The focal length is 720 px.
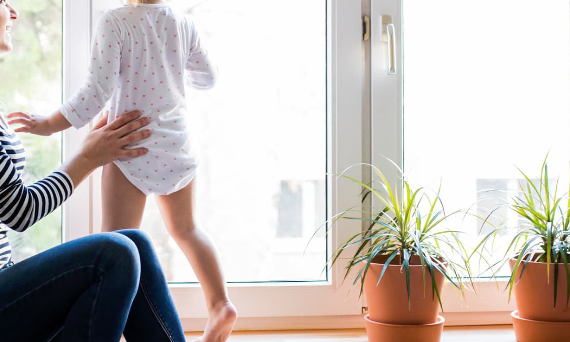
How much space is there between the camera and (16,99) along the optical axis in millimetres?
1955

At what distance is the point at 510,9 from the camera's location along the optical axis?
2.14m

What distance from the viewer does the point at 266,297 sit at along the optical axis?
6.69 ft

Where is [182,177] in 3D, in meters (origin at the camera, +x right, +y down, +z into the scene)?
(-0.26, 0.02, 1.83)

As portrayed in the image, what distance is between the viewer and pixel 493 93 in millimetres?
2152

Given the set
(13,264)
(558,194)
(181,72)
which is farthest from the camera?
(558,194)

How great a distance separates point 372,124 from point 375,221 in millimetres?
326

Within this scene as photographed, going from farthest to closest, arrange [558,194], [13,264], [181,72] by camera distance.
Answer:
1. [558,194]
2. [181,72]
3. [13,264]

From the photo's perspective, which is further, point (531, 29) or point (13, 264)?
point (531, 29)

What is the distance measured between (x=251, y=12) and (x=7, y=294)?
1035 mm

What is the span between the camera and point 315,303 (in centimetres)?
206

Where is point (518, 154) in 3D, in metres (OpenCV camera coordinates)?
(0.69, -0.05, 2.16)

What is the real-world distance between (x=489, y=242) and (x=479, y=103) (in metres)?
0.41

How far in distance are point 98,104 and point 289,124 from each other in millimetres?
552

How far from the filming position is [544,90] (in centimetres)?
216

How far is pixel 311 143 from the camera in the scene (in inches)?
81.5

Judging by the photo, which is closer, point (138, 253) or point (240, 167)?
point (138, 253)

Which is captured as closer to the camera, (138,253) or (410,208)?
(138,253)

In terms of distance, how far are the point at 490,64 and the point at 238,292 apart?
3.24ft

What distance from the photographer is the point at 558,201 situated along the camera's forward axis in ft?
6.27

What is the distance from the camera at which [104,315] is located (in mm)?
1426

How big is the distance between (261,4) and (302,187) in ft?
1.75

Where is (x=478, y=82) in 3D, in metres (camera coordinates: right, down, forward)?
(0.57, -0.26, 2.14)
